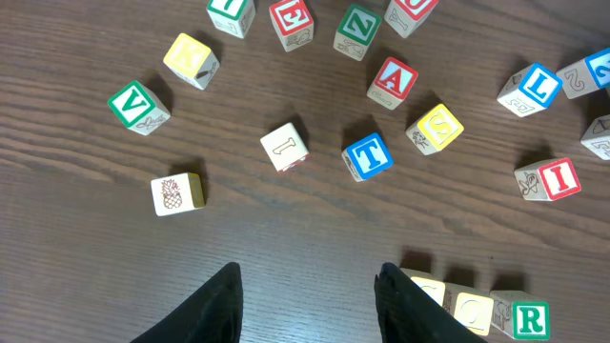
For a two-finger grasp, how wide is the yellow block near 187,55?
A. 2.9 cm
B. 1.5 cm
C. 5.8 cm
A.
How much jaw opening does the red-edged block near 558,172 require?
A. 1.7 cm
B. 3.0 cm
C. 5.2 cm
D. 9.2 cm
B.
Distance of the yellow block near 187,55 from the lens?
A. 25.6 cm
B. 100.1 cm
C. 63.6 cm
D. 40.4 cm
A.
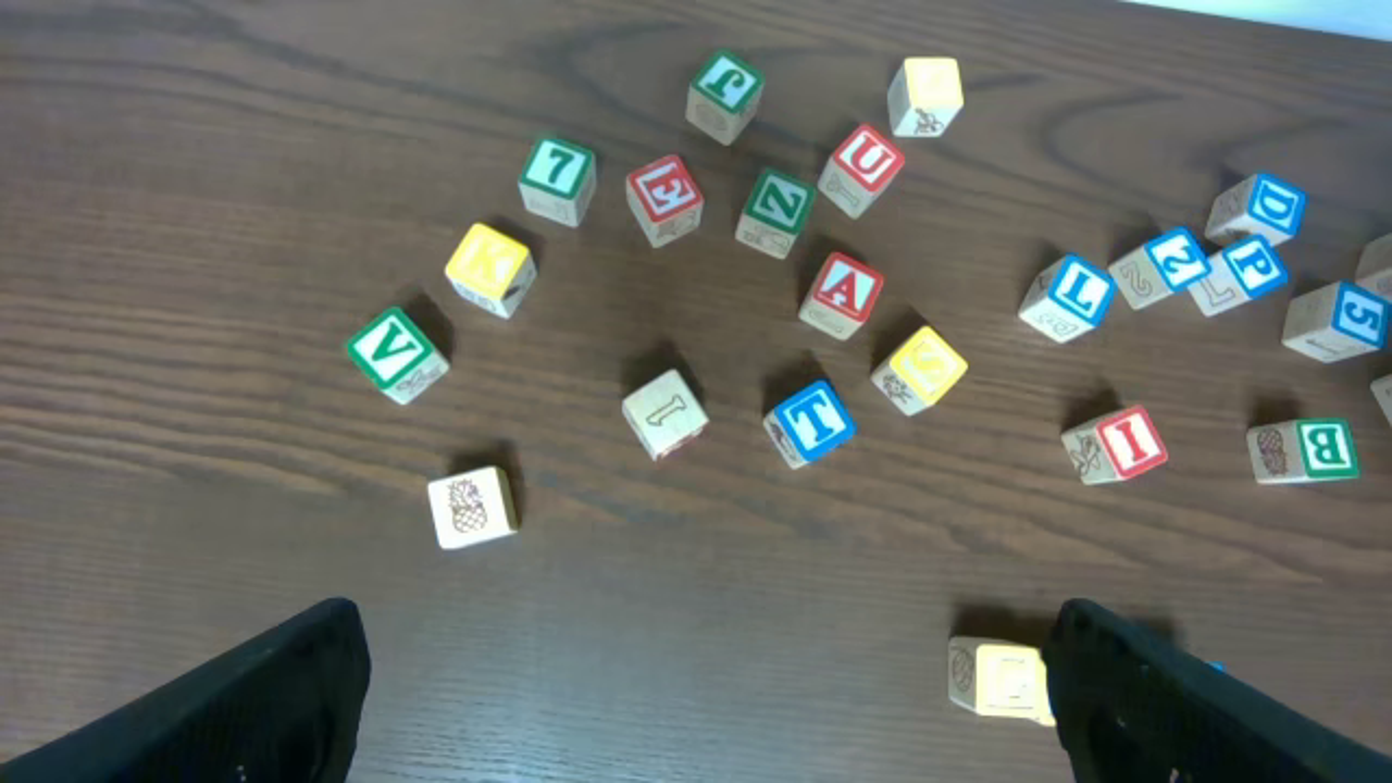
Distance of the red-edged block near 1134,444 from the lens?
A. 19.5 cm
B. 62.1 cm
C. 34.8 cm
C.
